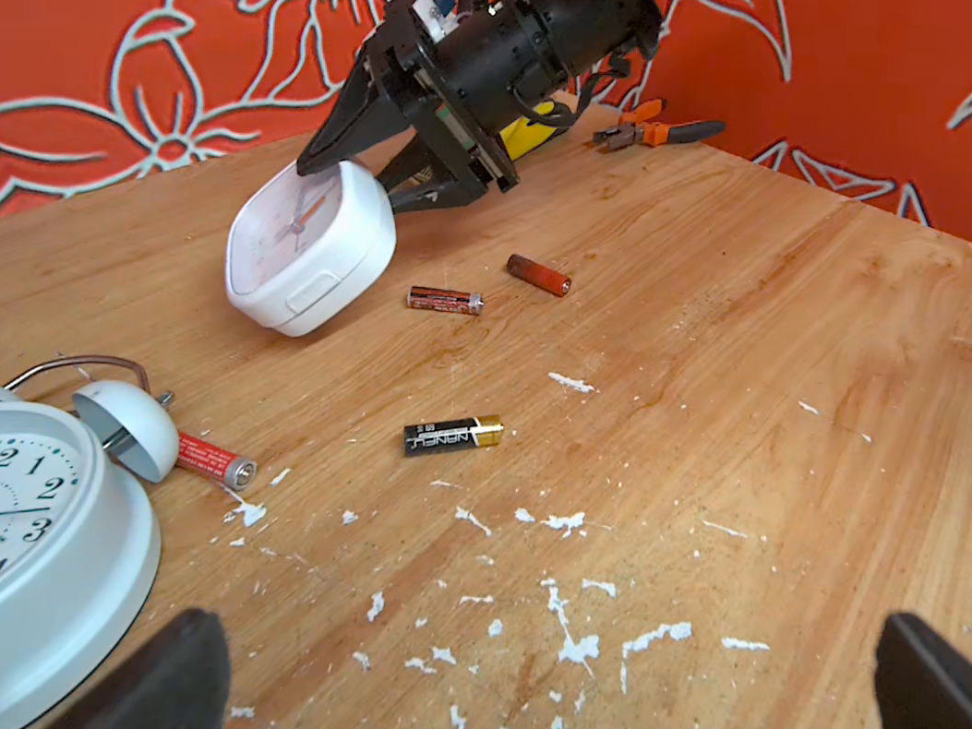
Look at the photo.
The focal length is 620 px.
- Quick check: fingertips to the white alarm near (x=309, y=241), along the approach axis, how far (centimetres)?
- around 27.0 centimetres
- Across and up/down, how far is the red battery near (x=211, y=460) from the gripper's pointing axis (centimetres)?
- left 16.5 centimetres, down 10.8 centimetres
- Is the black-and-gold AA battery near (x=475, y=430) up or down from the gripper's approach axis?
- down
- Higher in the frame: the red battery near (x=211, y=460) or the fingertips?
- the red battery near (x=211, y=460)
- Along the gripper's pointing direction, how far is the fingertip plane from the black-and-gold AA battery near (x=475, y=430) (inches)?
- around 7.5 inches
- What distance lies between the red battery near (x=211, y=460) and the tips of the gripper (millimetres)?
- around 256 millimetres
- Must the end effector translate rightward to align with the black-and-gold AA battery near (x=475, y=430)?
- nope
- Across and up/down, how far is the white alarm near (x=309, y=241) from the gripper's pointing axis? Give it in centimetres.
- left 14.6 centimetres, down 4.7 centimetres
